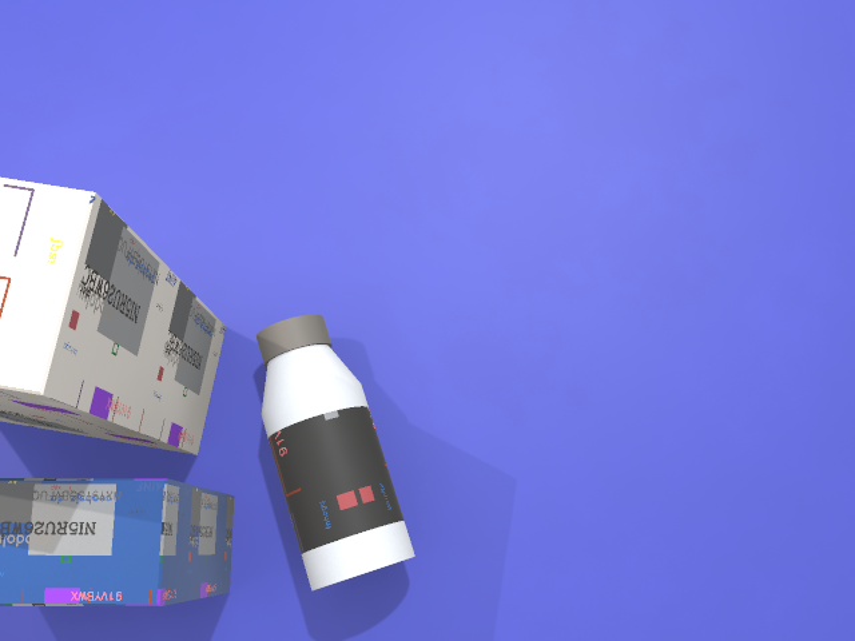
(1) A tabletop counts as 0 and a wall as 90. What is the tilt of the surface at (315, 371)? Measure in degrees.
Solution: About 30°.
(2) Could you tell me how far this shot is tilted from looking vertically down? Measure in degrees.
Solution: About 13°.
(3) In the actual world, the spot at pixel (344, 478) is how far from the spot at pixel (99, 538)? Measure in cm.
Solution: About 10.0 centimeters.
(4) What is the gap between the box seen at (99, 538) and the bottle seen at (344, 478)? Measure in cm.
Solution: About 2.4 centimeters.
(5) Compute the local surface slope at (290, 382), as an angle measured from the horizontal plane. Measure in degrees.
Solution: About 27°.
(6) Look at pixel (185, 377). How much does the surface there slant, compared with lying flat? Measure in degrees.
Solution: About 90°.
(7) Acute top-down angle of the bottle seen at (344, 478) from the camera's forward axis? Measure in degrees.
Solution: About 14°.
